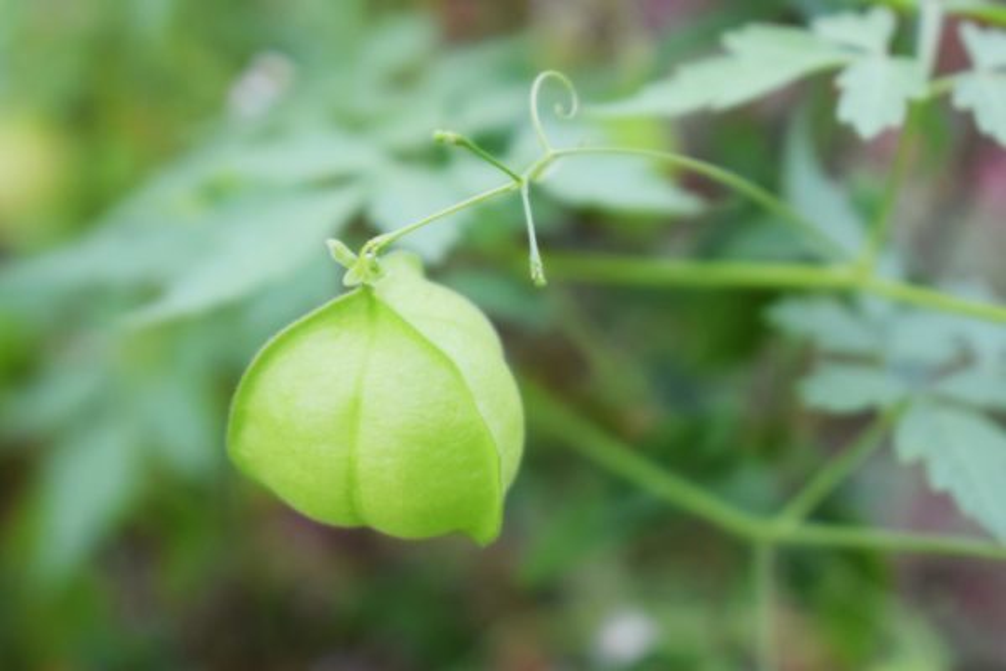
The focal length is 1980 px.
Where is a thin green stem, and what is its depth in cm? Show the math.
Location: (730, 183)
Opposite edges: (555, 150), (844, 250)
Size in the image = √((844 − 555)² + (250 − 150)²) = 306 px
Real size ≈ 3.2 cm
Depth = focal length × real size ÷ size in the image = 1980 × 3.2 ÷ 306 = 20.7 cm
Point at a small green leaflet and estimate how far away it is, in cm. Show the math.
Location: (792, 64)
Opposite edges: (594, 108), (919, 64)
Size in the image = √((919 − 594)² + (108 − 64)²) = 328 px
Real size ≈ 3.4 cm
Depth = focal length × real size ÷ size in the image = 1980 × 3.4 ÷ 328 = 20.5 cm
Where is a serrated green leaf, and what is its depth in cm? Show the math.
Location: (735, 72)
Opposite edges: (597, 113), (842, 49)
Size in the image = √((842 − 597)² + (113 − 49)²) = 253 px
Real size ≈ 2.6 cm
Depth = focal length × real size ÷ size in the image = 1980 × 2.6 ÷ 253 = 20.3 cm
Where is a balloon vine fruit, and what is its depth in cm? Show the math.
Location: (386, 413)
Opposite edges: (238, 393), (520, 430)
Size in the image = √((520 − 238)² + (430 − 393)²) = 284 px
Real size ≈ 2.6 cm
Depth = focal length × real size ÷ size in the image = 1980 × 2.6 ÷ 284 = 18.1 cm
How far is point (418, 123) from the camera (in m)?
0.258
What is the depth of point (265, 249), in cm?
22.5
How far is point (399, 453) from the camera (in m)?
0.176
